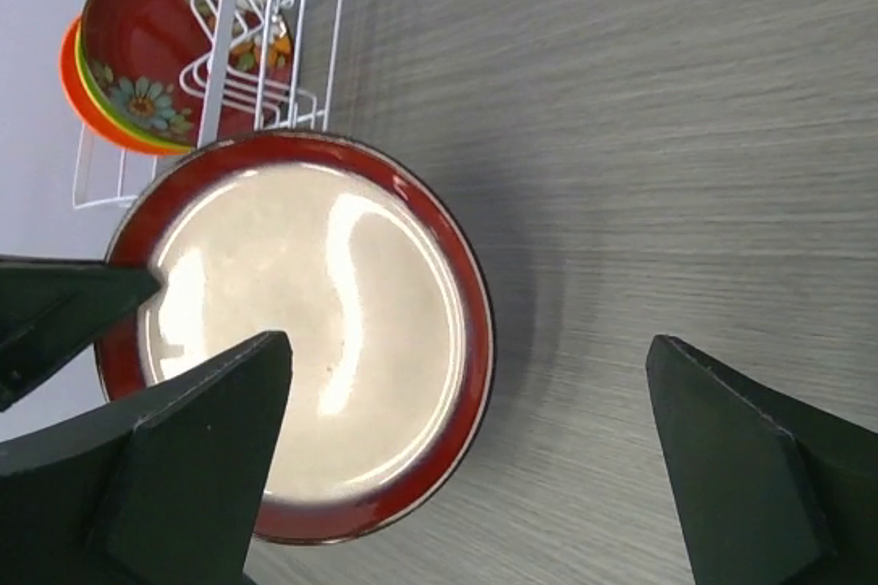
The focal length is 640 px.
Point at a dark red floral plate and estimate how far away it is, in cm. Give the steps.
Position in the image: (304, 235)
Endpoints: (151, 186), (456, 465)
Apparent span = sqrt((456 - 151)^2 + (465 - 186)^2) = 413 px
Actual span ≈ 19.7 cm
Distance = focal length * actual span / apparent span = 640 * 19.7 / 413 = 30.5 cm
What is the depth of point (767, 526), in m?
0.088
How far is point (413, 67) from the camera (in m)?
0.430
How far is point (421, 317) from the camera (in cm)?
29.8
